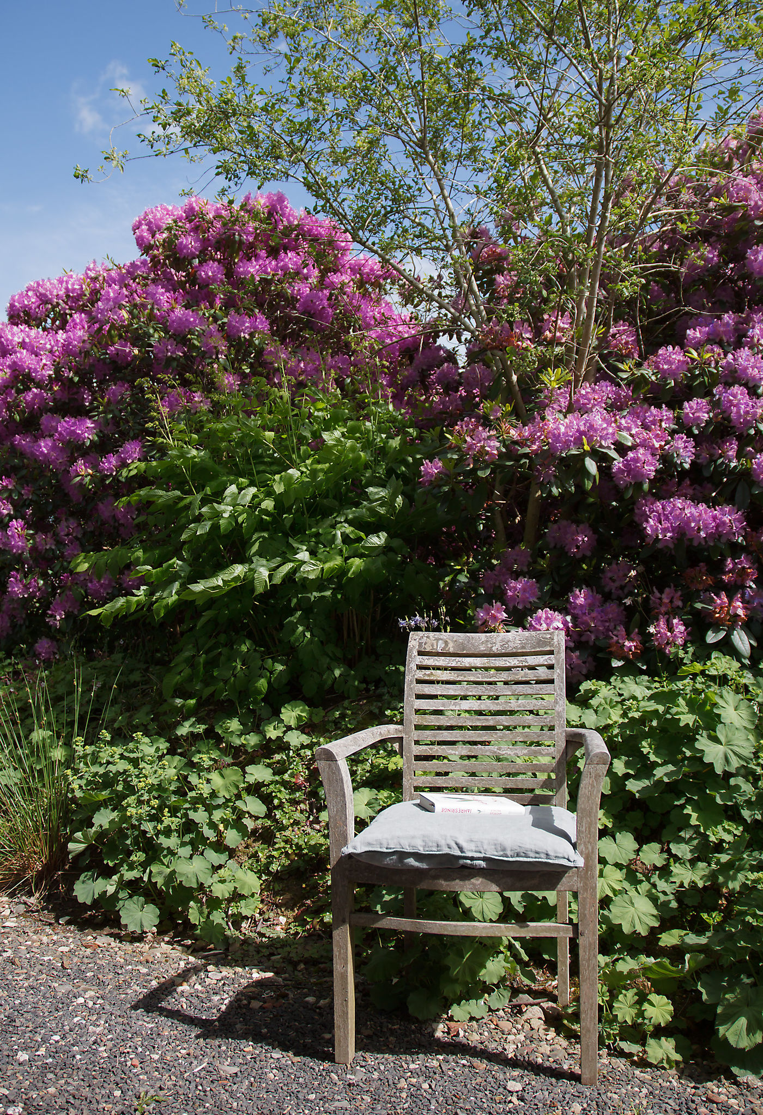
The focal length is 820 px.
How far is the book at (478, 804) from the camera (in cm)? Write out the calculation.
Edge pixels: (419, 802), (523, 806)
Actual span ≈ 28.9 cm
Span in the image = sqrt((523 - 419)^2 + (806 - 802)^2) = 104 px
Depth = focal length * actual span / span in the image = 820 * 28.9 / 104 = 227.9 cm
